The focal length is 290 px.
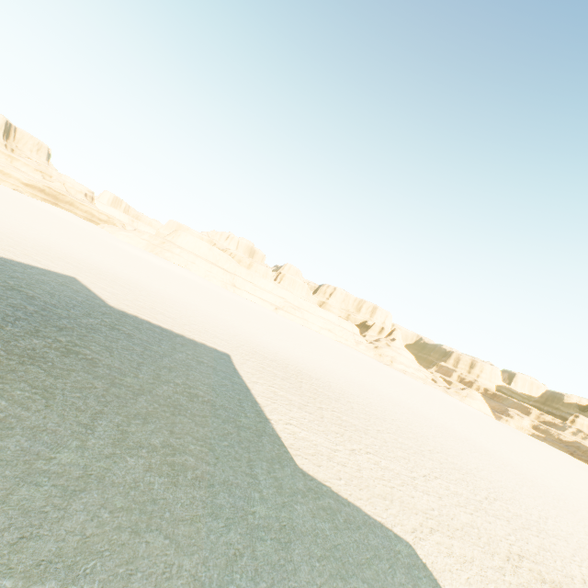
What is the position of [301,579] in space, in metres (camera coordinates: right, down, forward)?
(0.13, 4.72, 4.86)

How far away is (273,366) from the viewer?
19.2 meters

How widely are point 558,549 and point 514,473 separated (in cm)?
1270

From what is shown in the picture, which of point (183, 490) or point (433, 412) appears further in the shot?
point (433, 412)

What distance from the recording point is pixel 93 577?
11.6ft

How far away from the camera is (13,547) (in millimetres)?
3471

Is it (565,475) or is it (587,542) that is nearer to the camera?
(587,542)

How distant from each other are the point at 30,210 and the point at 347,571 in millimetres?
58911

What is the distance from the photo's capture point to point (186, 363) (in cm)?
1218

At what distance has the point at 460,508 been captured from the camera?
10.8 m

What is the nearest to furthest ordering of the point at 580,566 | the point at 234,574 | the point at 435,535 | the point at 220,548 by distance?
the point at 234,574, the point at 220,548, the point at 435,535, the point at 580,566

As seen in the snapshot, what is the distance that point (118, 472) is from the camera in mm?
5211

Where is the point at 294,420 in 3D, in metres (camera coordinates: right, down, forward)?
(0.02, 4.99, 11.61)

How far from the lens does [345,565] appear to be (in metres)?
5.59

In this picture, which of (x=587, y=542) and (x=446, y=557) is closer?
(x=446, y=557)

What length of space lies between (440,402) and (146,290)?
5336 cm

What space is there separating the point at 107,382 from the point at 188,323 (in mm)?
11886

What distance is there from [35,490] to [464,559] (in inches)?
384

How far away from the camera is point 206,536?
4809 mm

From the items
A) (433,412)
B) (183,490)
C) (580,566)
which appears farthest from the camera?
(433,412)

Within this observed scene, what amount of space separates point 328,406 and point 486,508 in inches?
301

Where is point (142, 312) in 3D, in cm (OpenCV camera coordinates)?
(-863, 108, 1678)

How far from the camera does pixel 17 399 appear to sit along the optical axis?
5797 mm
